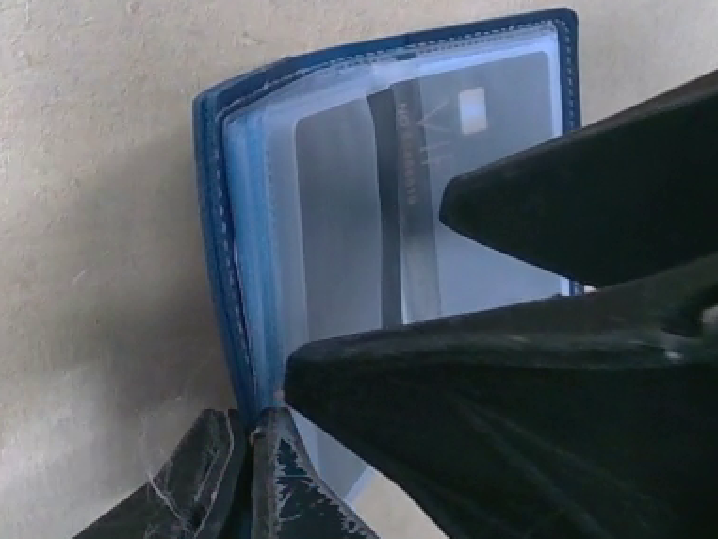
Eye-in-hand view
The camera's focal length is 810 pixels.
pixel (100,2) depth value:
0.16 m
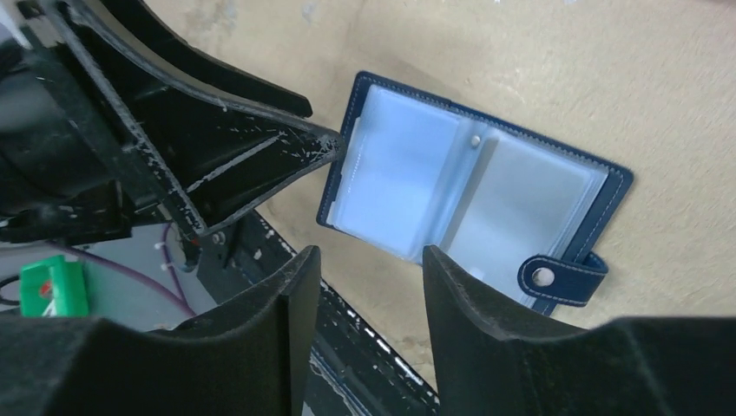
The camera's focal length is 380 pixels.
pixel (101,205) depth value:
0.32 m
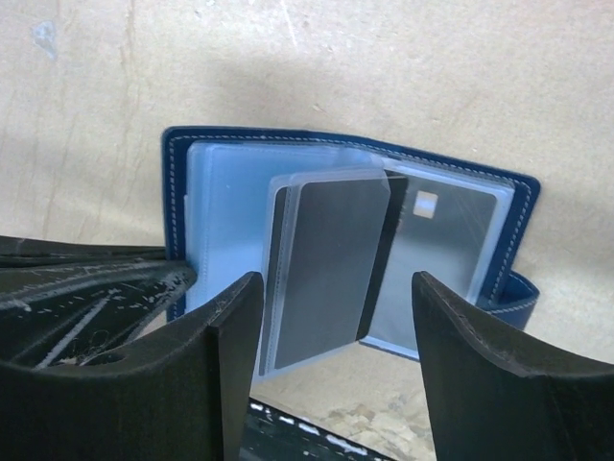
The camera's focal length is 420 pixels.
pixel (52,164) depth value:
0.25 m
